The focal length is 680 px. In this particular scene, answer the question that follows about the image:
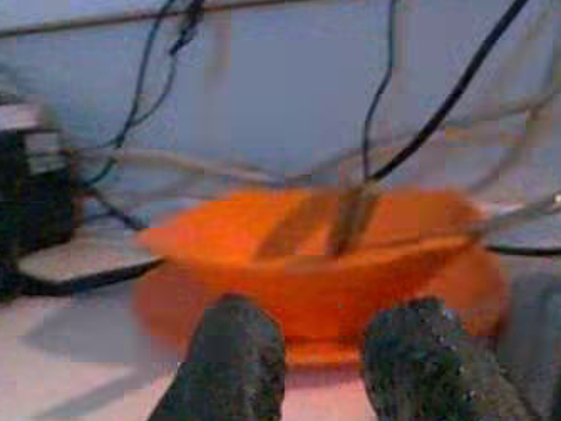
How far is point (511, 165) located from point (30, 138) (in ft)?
1.34

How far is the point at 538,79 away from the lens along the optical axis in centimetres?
46.7

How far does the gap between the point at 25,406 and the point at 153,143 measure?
1.184 ft

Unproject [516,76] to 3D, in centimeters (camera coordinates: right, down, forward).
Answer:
(16.4, -9.2, 47.3)

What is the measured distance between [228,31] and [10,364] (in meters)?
0.33

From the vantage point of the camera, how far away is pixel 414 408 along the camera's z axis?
80 mm

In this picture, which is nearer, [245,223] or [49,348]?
[49,348]

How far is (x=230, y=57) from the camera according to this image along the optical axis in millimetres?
576

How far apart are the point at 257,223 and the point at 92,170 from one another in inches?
10.94

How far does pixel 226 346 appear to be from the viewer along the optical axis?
0.08 meters

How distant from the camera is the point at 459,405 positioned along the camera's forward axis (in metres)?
0.07

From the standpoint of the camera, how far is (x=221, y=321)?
0.302ft

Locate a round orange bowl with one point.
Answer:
(325, 274)

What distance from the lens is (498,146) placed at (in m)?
0.49

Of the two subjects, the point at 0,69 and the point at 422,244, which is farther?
the point at 0,69

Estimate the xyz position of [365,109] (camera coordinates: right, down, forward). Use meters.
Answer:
(0.065, -0.076, 0.524)

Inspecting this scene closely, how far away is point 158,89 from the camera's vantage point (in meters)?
0.62

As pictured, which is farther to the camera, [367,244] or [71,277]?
[71,277]
